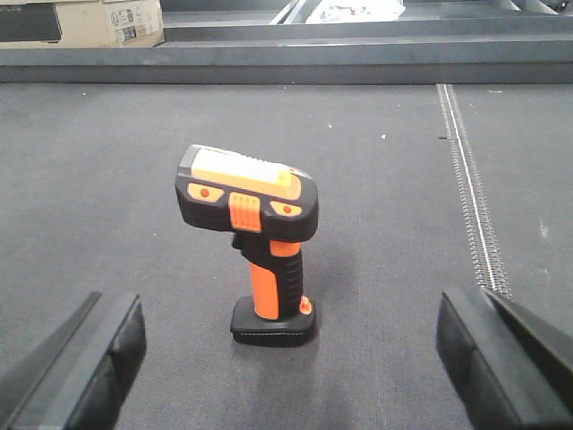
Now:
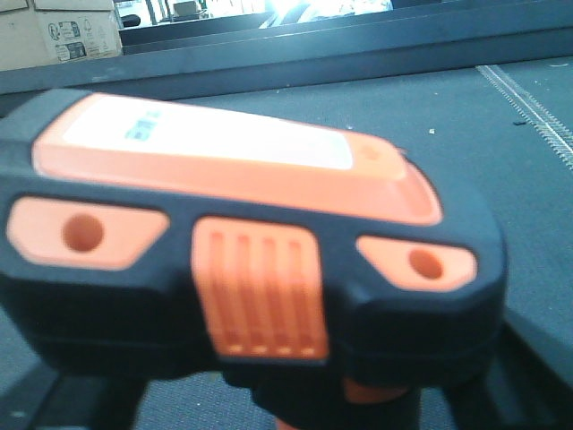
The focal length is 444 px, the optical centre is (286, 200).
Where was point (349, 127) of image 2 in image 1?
[330, 126]
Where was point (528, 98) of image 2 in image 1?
[458, 118]
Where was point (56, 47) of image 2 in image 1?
[116, 31]
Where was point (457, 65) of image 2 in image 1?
[422, 82]
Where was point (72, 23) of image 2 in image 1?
[128, 11]
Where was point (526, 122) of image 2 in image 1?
[447, 137]
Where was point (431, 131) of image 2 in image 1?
[383, 136]
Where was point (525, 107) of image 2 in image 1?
[452, 125]
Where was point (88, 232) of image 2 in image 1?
[205, 193]
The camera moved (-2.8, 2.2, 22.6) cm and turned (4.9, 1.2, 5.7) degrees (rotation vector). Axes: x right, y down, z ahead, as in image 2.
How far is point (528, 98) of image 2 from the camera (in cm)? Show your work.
In image 1: (458, 118)
Lens distortion: small
With the camera's turn undone = (458, 118) rotated by (-4.9, -1.2, -5.7) degrees = (438, 141)
Disparity in x = 438 − 528 = -90 px
Pixels from centre = 438 − 286 = 152 px
Depth = (focal length × move right − pixels from centre × move ahead) / disparity = (444 × (-2.8) − 152 × 22.6) / (-90) = (-1243.2 − 3435.2) / (-90) = -4678.4 / (-90) = 52.0 cm
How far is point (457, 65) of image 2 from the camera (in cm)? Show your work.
In image 1: (422, 82)
Lens distortion: small
With the camera's turn undone = (422, 82) rotated by (-4.9, -1.2, -5.7) degrees = (399, 110)
Disparity in x = 399 − 457 = -58 px
Pixels from centre = 399 − 286 = 113 px
Depth = (focal length × move right − pixels from centre × move ahead) / disparity = (444 × (-2.8) − 113 × 22.6) / (-58) = (-1243.2 − 2553.8) / (-58) = -3797 / (-58) = 65.5 cm
